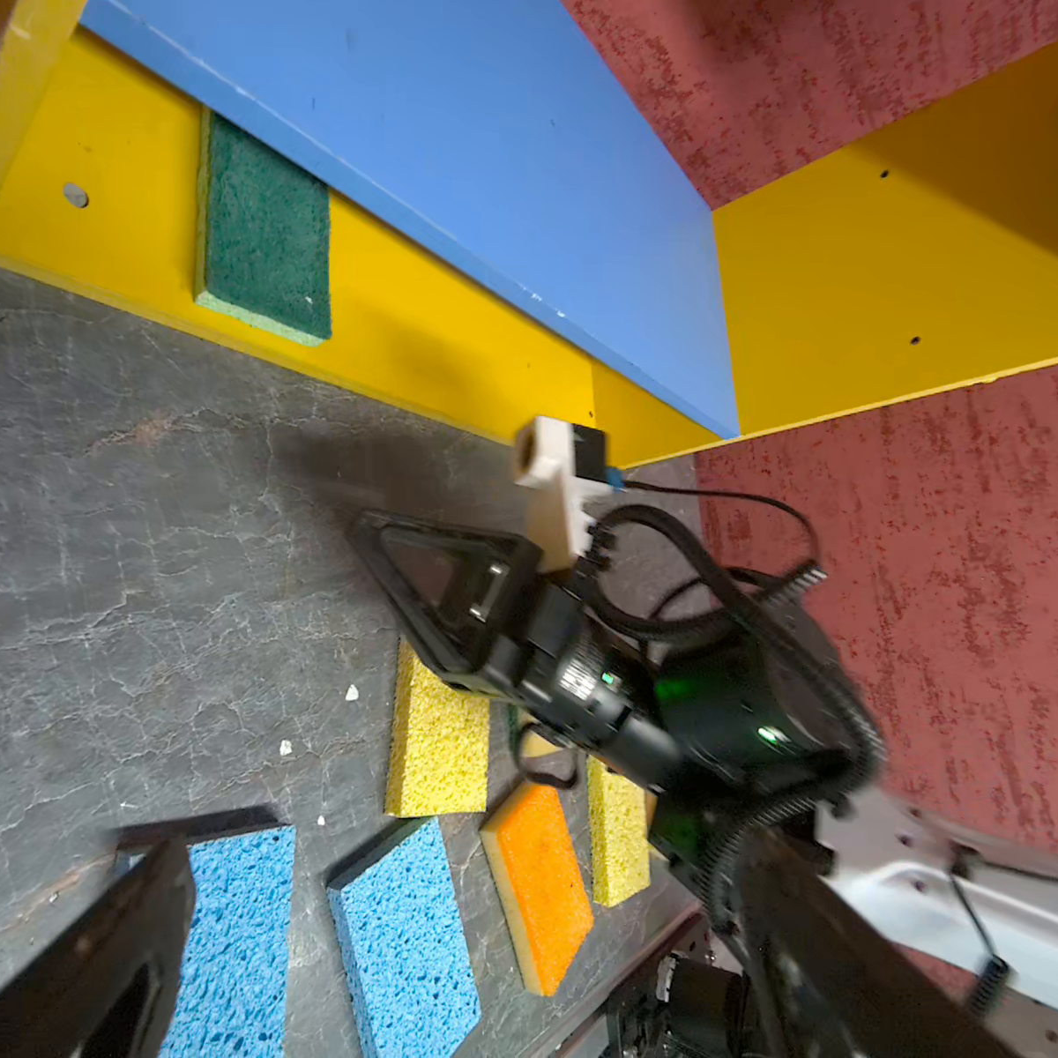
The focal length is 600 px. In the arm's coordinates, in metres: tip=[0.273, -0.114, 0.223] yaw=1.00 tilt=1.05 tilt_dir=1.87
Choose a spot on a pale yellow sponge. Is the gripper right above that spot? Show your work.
Pale yellow sponge: pixel (438, 758)
Spot straight below the gripper: (46, 771)
Offset right in the picture ≈ 0.205 m
Offset up in the picture ≈ -0.010 m (as if seen from straight overhead; perspective puts the point's pixel above the landing spot)
Picture right, in the arm's axes = (cos(yaw), sin(yaw)) = (cos(1.00), sin(1.00)) = (0.540, 0.841)
Picture up, in the arm's axes = (-sin(yaw), cos(yaw)) = (-0.841, 0.540)
Move = offset right × picture right + offset up × picture up = 0.205 × (0.540, 0.841) + (-0.010) × (-0.841, 0.540) = (0.119, 0.167) m
Target = tip + move = (0.273, -0.114) + (0.119, 0.167) = (0.392, 0.053) m
Distance to move = √(0.119² + 0.167²) = 0.205 m
Lined up (within 0.02 m)? 0.205 ≥ 0.02, so no
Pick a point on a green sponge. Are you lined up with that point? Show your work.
Green sponge: pixel (262, 226)
Spot straight below the gripper: (46, 771)
Offset right in the picture ≈ 0.050 m
Offset up in the picture ≈ 0.246 m
Picture right, in the arm's axes = (cos(yaw), sin(yaw)) = (cos(1.00), sin(1.00)) = (0.540, 0.841)
Picture up, in the arm's axes = (-sin(yaw), cos(yaw)) = (-0.841, 0.540)
Move = offset right × picture right + offset up × picture up = 0.050 × (0.540, 0.841) + 0.246 × (-0.841, 0.540) = (-0.180, 0.175) m
Target = tip + move = (0.273, -0.114) + (-0.180, 0.175) = (0.093, 0.061) m
Distance to move = √((-0.180)² + 0.175²) = 0.251 m
Lined up (within 0.02 m)? 0.251 ≥ 0.02, so no
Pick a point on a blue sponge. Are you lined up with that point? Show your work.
Blue sponge: pixel (391, 894)
Spot straight below the gripper: (46, 771)
Offset right in the picture ≈ 0.173 m
Offset up in the picture ≈ -0.075 m
Picture right, in the arm's axes = (cos(yaw), sin(yaw)) = (cos(1.00), sin(1.00)) = (0.540, 0.841)
Picture up, in the arm's axes = (-sin(yaw), cos(yaw)) = (-0.841, 0.540)
Move = offset right × picture right + offset up × picture up = 0.173 × (0.540, 0.841) + (-0.075) × (-0.841, 0.540) = (0.156, 0.105) m
Target = tip + move = (0.273, -0.114) + (0.156, 0.105) = (0.429, -0.009) m
Distance to move = √(0.156² + 0.105²) = 0.188 m
Lined up (within 0.02 m)? 0.188 ≥ 0.02, so no
